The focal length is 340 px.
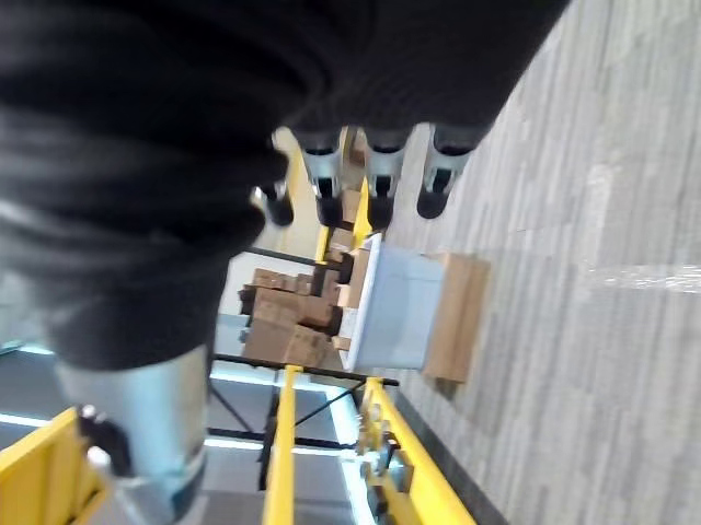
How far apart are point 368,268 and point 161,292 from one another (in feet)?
3.719

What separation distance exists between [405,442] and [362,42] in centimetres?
125.0

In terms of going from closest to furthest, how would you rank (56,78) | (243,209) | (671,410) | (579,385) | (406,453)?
(56,78) < (243,209) < (671,410) < (579,385) < (406,453)

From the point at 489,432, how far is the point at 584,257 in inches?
22.47

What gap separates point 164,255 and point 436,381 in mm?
1486

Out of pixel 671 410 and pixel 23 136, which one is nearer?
pixel 23 136

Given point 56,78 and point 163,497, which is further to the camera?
point 163,497

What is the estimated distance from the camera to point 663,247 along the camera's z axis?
2.066 feet

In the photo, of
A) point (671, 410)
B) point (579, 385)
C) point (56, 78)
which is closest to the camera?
point (56, 78)

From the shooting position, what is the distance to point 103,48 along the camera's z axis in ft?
0.155

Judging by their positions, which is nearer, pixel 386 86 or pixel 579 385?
pixel 386 86

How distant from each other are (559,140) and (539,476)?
34.16 inches

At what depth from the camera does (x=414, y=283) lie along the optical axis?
1.220 m

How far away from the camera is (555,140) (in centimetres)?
95.9

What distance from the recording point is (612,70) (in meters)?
0.799

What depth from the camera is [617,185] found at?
748 millimetres

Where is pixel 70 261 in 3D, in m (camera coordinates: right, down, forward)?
(-0.046, -0.003, 0.060)

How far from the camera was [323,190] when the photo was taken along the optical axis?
17.5 centimetres

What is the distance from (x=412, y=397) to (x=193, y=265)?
1687mm

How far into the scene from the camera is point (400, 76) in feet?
0.245

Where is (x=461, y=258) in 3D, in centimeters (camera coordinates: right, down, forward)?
(45.2, -7.0, 121.8)

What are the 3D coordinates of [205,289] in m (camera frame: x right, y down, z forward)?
(-0.029, 0.002, 0.079)

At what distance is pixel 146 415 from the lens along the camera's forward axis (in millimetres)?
81
